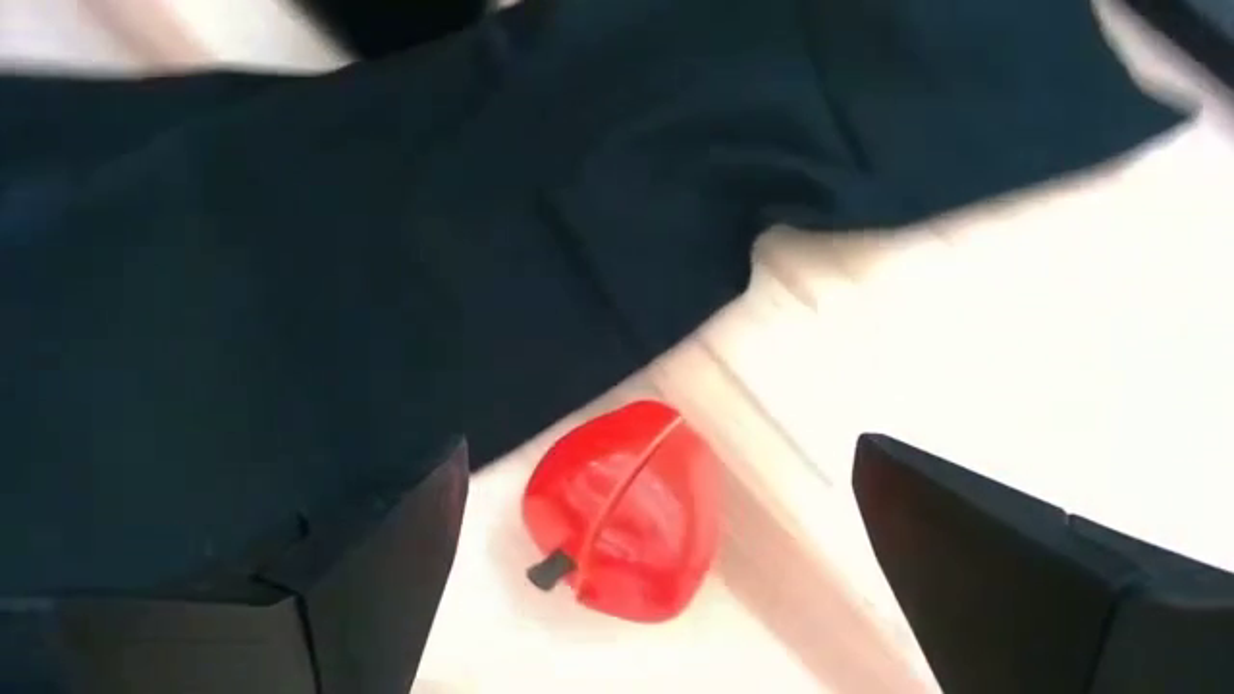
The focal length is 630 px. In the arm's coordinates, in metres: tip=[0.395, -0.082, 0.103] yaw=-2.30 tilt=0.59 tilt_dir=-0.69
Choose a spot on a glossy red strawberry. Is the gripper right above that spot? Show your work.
Glossy red strawberry: at (621, 509)
Going straight down, the gripper lands at: (657, 469)
Gap right in the picture ≈ -0.010 m
Gap up in the picture ≈ -0.010 m
Picture right, in the arm's axes = (cos(yaw), sin(yaw)) = (cos(-2.30), sin(-2.30)) = (-0.666, -0.746)
Picture up, in the arm's axes = (-sin(yaw), cos(yaw)) = (0.746, -0.666)
Move = gap right × picture right + gap up × picture up = -0.010 × (-0.666, -0.746) + (-0.010) × (0.746, -0.666) = (-0.001, 0.014) m
Target = tip + move = (0.395, -0.082) + (-0.001, 0.014) = (0.394, -0.068) m
Length of the move = √((-0.001)² + 0.014²) = 0.014 m
Lined up (within 0.02 m)? 0.014 < 0.02, so yes
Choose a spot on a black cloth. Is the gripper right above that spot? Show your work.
Black cloth: at (386, 290)
Going straight down, the gripper lands at: (657, 469)
Gap right in the picture ≈ -0.094 m
Gap up in the picture ≈ 0.065 m
Picture right, in the arm's axes = (cos(yaw), sin(yaw)) = (cos(-2.30), sin(-2.30)) = (-0.666, -0.746)
Picture up, in the arm's axes = (-sin(yaw), cos(yaw)) = (0.746, -0.666)
Move = gap right × picture right + gap up × picture up = -0.094 × (-0.666, -0.746) + 0.065 × (0.746, -0.666) = (0.111, 0.027) m
Target = tip + move = (0.395, -0.082) + (0.111, 0.027) = (0.506, -0.055) m
Length of the move = √(0.111² + 0.027²) = 0.114 m
Lined up (within 0.02 m)? 0.114 ≥ 0.02, so no
